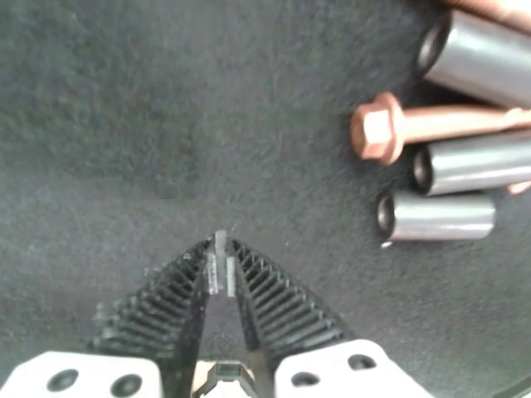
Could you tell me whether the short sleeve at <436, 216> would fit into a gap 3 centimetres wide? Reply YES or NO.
YES
